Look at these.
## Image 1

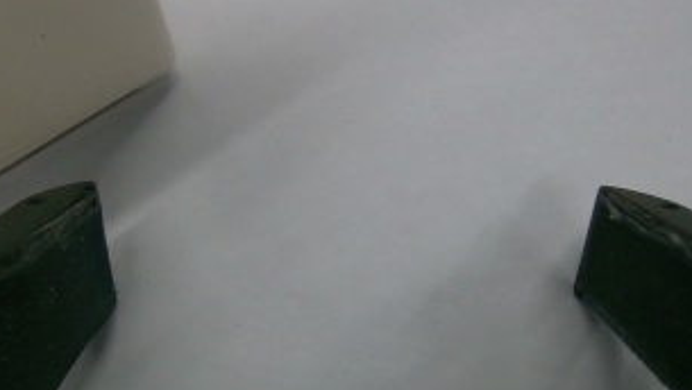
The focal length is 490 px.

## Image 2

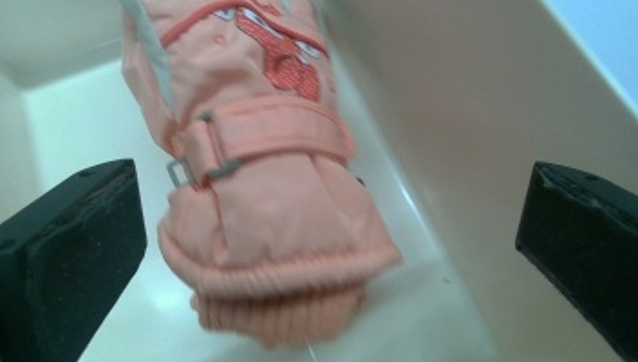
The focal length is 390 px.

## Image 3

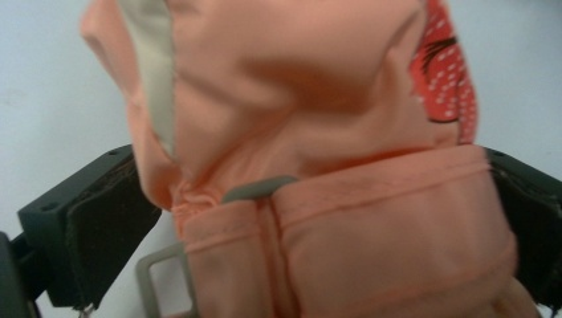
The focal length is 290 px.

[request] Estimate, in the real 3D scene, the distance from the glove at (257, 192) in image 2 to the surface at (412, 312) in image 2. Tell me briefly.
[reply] Approximately 12.7 cm.
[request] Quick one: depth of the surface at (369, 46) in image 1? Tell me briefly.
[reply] Close to 12.6 cm.
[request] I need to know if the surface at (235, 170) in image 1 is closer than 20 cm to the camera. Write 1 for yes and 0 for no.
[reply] 1
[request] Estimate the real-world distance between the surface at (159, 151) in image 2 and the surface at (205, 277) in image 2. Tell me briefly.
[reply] About 13.5 cm, straight-line.
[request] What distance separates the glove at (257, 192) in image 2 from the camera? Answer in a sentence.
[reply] It's 12.8 cm away.
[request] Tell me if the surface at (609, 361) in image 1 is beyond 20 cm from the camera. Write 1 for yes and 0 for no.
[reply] 0
